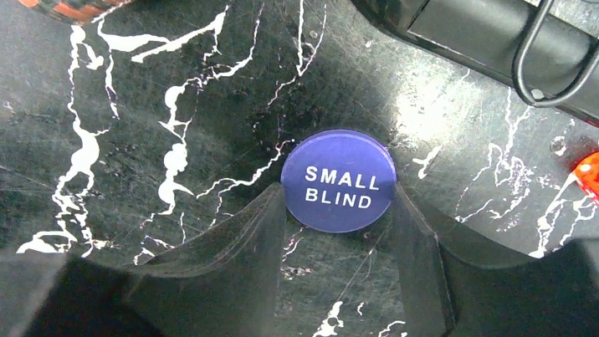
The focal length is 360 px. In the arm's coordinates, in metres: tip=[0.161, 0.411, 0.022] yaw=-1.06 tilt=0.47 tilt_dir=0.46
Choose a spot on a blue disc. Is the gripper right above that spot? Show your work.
Blue disc: at (338, 175)
Going straight down, the gripper lands at: (326, 186)
Gap right in the picture ≈ 0.006 m
Gap up in the picture ≈ 0.008 m
Picture right, in the arm's axes = (cos(yaw), sin(yaw)) = (cos(-1.06), sin(-1.06)) = (0.489, -0.872)
Picture up, in the arm's axes = (-sin(yaw), cos(yaw)) = (0.872, 0.489)
Move = gap right × picture right + gap up × picture up = 0.006 × (0.489, -0.872) + 0.008 × (0.872, 0.489) = (0.010, -0.001) m
Goal = tip + move = (0.161, 0.411) + (0.010, -0.001) = (0.171, 0.410) m
Length of the move = √(0.010² + (-0.001)²) = 0.010 m
Lined up (within 0.02 m)? 0.010 < 0.02, so yes
